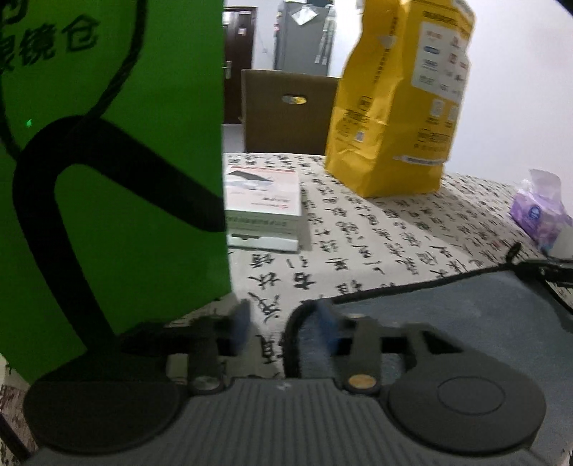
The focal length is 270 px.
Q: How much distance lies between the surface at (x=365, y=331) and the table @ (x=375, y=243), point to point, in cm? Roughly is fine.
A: 19 cm
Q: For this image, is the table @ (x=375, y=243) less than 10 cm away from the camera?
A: no
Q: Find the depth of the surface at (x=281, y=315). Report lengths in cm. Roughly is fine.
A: 18 cm
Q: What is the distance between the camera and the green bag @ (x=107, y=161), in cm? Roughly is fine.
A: 9 cm
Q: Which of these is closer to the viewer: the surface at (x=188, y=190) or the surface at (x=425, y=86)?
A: the surface at (x=188, y=190)
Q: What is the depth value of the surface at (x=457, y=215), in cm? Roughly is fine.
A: 34 cm
